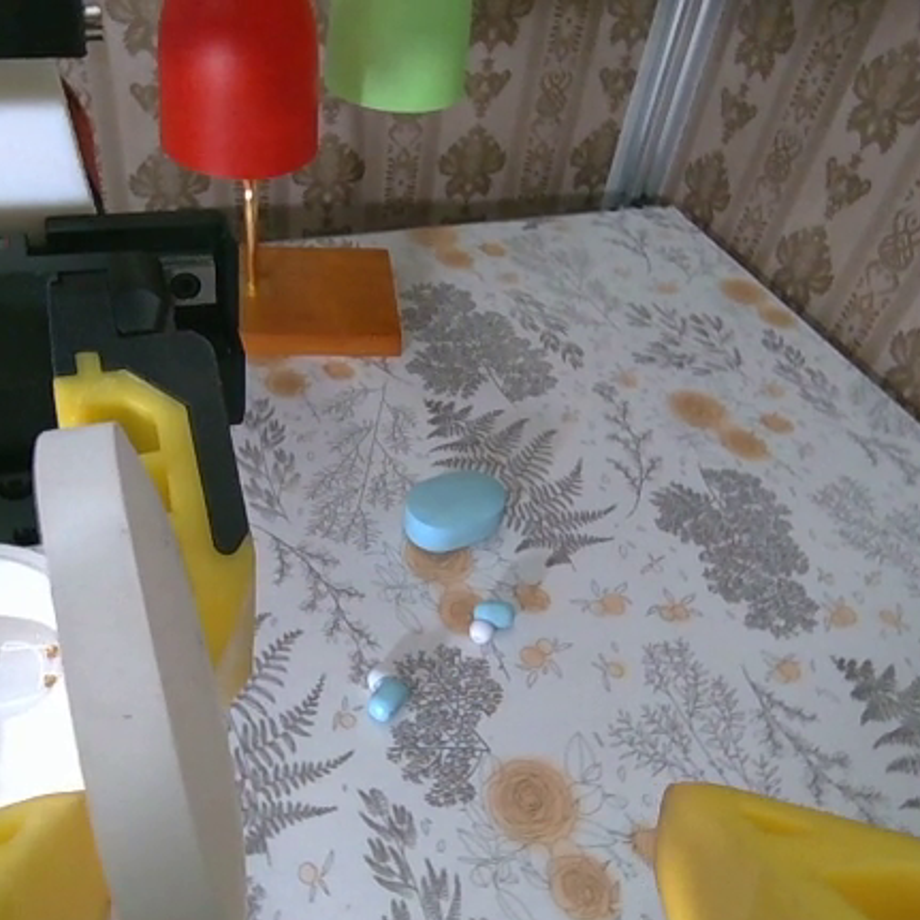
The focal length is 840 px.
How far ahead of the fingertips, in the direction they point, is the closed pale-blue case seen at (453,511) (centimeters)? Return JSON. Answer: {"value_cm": 34.9}
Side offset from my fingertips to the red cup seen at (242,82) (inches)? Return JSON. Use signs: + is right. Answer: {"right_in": -2.3}
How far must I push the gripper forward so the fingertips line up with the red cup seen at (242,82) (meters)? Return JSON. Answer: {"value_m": 0.366}
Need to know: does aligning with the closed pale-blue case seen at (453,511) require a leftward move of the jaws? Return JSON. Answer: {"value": false}
